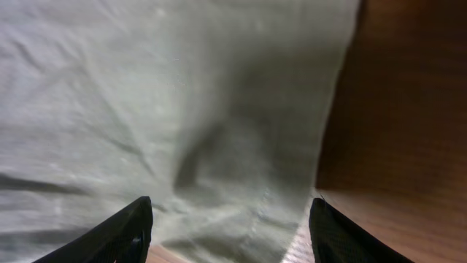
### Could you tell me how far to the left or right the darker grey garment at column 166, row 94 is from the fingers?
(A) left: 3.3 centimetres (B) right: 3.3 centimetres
A

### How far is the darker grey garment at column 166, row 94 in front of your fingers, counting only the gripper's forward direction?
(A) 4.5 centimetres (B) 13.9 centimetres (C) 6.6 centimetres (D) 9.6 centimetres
A

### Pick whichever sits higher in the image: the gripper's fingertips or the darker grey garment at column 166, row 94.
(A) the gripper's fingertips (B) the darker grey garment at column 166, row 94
B

